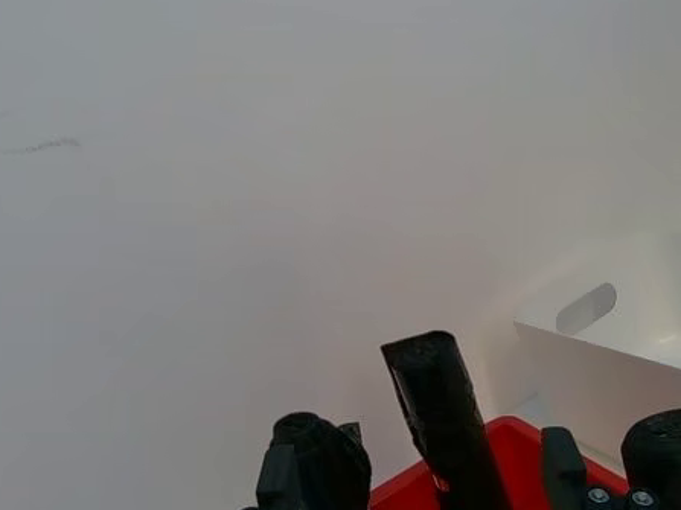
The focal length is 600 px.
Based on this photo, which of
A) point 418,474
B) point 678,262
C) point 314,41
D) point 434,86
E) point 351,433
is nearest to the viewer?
point 351,433

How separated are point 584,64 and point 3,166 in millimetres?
485

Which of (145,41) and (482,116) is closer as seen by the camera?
(145,41)

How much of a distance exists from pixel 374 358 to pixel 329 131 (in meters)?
0.189

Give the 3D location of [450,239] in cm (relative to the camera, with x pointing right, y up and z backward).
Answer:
(9.6, 1.3, -51.8)

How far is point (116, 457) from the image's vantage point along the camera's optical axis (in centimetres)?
43.7

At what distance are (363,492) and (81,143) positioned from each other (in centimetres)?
28.6

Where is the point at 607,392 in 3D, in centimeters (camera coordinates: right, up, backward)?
(18.9, -9.8, -41.0)

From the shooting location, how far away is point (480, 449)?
1.248 feet

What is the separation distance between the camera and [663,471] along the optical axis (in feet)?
0.712

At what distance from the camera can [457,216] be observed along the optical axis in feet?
1.700

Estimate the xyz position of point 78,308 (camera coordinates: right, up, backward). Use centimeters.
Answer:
(-17.5, -3.6, -41.8)

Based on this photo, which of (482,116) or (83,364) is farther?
(482,116)

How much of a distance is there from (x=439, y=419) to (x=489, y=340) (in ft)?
0.650

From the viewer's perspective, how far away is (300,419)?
1.141 ft

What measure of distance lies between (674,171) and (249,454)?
515mm

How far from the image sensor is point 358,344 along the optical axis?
49.7 centimetres

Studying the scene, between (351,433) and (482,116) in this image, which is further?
(482,116)

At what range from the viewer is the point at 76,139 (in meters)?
0.407

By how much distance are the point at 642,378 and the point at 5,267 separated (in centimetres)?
41.5

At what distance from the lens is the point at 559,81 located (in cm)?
54.3

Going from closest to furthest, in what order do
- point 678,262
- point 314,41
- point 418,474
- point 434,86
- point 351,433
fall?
1. point 351,433
2. point 418,474
3. point 314,41
4. point 434,86
5. point 678,262

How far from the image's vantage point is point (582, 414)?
17.70 inches
